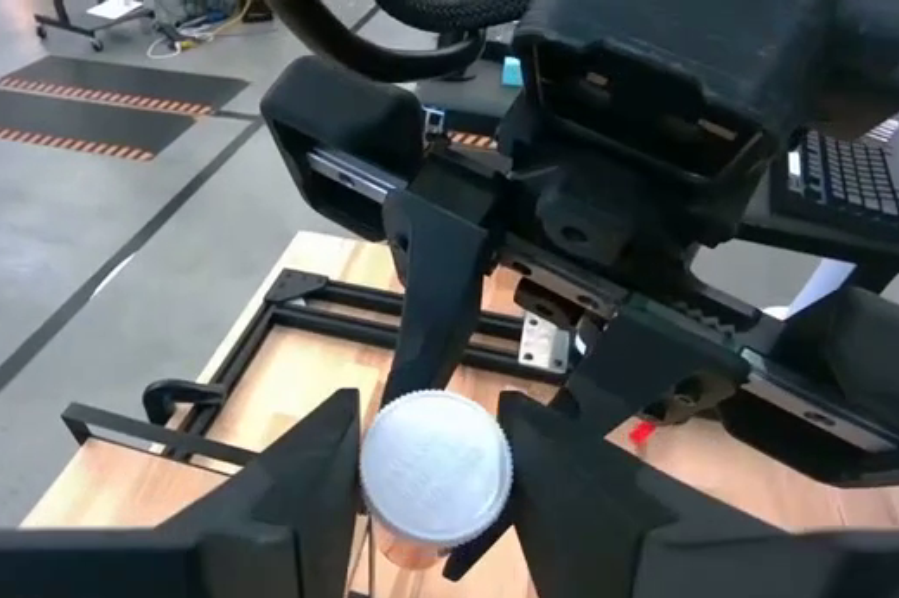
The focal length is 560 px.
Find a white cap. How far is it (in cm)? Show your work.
Position in the image: (434, 450)
Opposite edges: (435, 391), (435, 545)
Apparent size = 545 - 391 = 154 px
True size: about 2.5 cm
Distance = focal length * true size / apparent size = 560 * 2.5 / 154 = 9.1 cm
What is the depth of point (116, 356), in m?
1.728
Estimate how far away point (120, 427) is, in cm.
33.6
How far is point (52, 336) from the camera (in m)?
1.791
